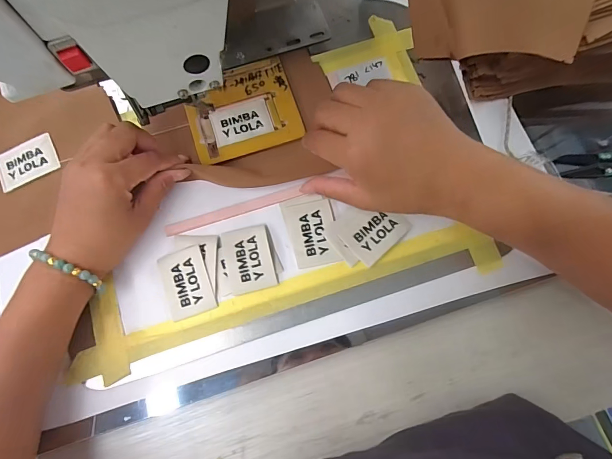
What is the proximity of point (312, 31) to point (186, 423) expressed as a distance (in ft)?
1.270

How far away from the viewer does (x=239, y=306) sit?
0.974 ft

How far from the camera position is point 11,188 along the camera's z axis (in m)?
0.311

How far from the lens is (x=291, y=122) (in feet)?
1.100

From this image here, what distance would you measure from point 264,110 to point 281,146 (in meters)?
0.045

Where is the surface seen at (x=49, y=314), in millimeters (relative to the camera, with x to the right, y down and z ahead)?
(-198, 65, 254)

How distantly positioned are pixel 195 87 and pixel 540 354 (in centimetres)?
36.3

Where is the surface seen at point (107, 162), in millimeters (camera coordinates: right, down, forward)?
(-154, -52, 258)

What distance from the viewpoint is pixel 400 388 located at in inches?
11.94

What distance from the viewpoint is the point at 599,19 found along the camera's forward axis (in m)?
0.279

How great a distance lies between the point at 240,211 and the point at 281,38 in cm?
18.0

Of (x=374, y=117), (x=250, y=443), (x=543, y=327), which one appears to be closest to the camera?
(x=374, y=117)

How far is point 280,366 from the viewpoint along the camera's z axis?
30.0cm

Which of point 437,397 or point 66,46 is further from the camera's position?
point 437,397

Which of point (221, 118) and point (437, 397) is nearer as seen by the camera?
point (437, 397)

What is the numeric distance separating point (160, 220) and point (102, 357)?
0.126 meters

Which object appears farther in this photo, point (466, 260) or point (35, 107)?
point (35, 107)

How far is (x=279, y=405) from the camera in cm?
29.5

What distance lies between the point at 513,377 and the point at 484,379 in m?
0.024

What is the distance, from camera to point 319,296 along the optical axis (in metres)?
0.302

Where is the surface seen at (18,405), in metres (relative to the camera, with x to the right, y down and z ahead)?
(-0.200, 0.122, 0.226)

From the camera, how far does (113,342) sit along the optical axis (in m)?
0.285

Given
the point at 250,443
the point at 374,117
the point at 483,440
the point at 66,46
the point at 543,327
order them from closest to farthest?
1. the point at 66,46
2. the point at 483,440
3. the point at 374,117
4. the point at 250,443
5. the point at 543,327
